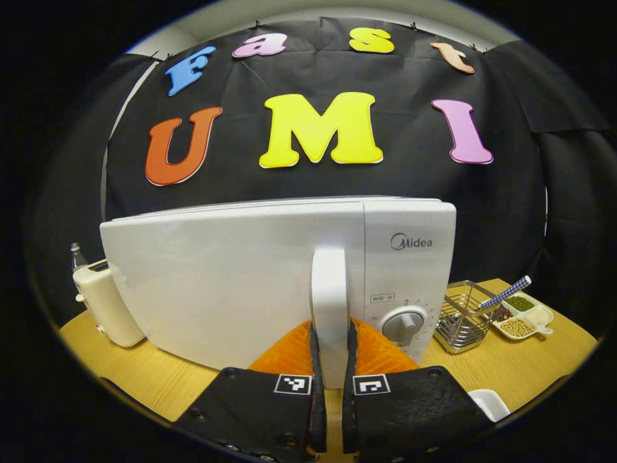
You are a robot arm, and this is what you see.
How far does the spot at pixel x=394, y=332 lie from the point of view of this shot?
It's roughly 132 millimeters from the lens.

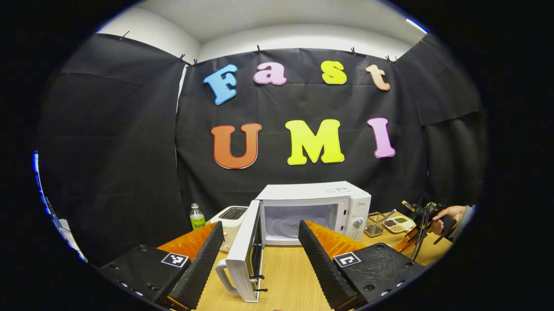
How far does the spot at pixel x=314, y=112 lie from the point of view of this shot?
It's roughly 843 millimeters from the lens.

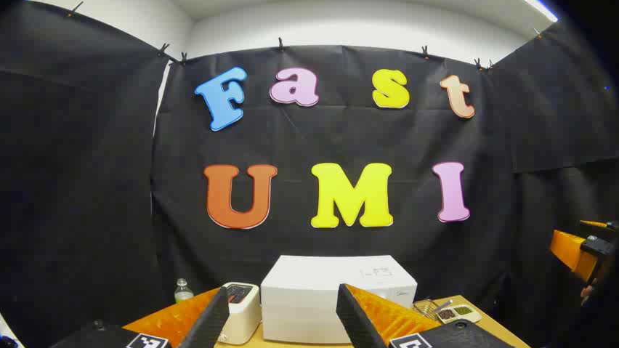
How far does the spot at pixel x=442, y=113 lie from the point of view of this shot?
It's roughly 910 millimeters from the lens.

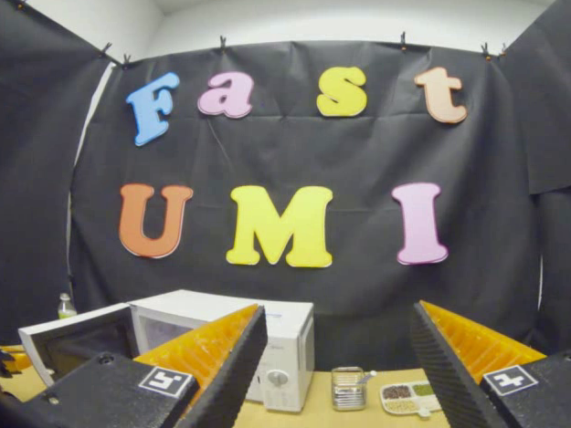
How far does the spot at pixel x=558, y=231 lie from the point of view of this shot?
It's roughly 614 millimeters from the lens.

